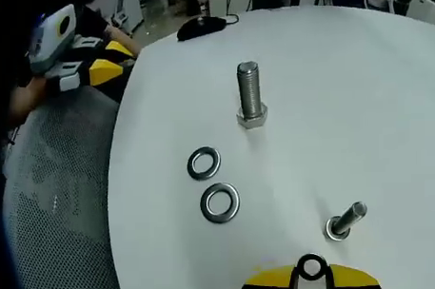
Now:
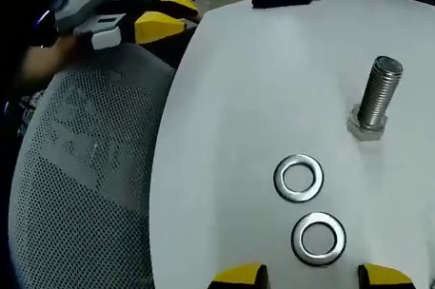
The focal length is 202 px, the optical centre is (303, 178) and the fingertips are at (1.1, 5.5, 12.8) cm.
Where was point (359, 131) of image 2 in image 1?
[244, 121]
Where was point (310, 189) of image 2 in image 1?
[212, 168]
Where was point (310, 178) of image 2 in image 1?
[212, 161]
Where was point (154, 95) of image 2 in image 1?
[104, 129]
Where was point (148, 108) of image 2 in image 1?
[100, 142]
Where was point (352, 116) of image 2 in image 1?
[238, 111]
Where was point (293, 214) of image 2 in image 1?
[201, 187]
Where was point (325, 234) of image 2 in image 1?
[224, 197]
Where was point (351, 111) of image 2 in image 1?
[239, 109]
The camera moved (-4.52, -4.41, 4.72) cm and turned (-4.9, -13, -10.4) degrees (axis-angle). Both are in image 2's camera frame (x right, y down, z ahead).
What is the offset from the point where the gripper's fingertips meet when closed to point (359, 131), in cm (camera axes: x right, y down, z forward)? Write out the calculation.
In image 1: (244, 121)
Lens distortion: too large to triangulate
Depth ≈ 14.7 cm
Right of the camera ≈ 4.3 cm
Down from the camera ≈ -3.6 cm
From the fingertips = (right, down, depth) - fingertips = (4.3, -3.6, 14.7) - (1.1, 5.5, 12.8) = (3.2, -9.1, 1.9) cm
Would the fingertips close on that exact spot? no
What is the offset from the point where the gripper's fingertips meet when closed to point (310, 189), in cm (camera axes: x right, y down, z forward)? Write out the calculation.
In image 1: (212, 168)
Lens distortion: small
With the camera's turn undone = (212, 168) rotated by (4.9, 13, 10.4) degrees = (266, 141)
Parallax in y = 141 - 189 = -48 px
Pixels from centre = 141 - 178 = -37 px
Depth = (focal length · move down - pixels from centre · move ahead) / parallax = (202 · (-4.41) - (-37) · 4.72) / (-48) = (-890.82 - (-174.64)) / (-48) = -716.18 / (-48) = 14.9 cm
Right of the camera = (x - centre x) · depth / focal length = (310 - 303) · 14.9 / 202 = 0.5 cm
Down from the camera = (y - centre y) · depth / focal length = (189 - 178) · 14.9 / 202 = 0.8 cm
From the fingertips = (right, down, depth) - fingertips = (0.5, 0.8, 14.9) - (1.1, 5.5, 12.8) = (-0.6, -4.7, 2.1) cm
Would the fingertips close on that exact spot? no
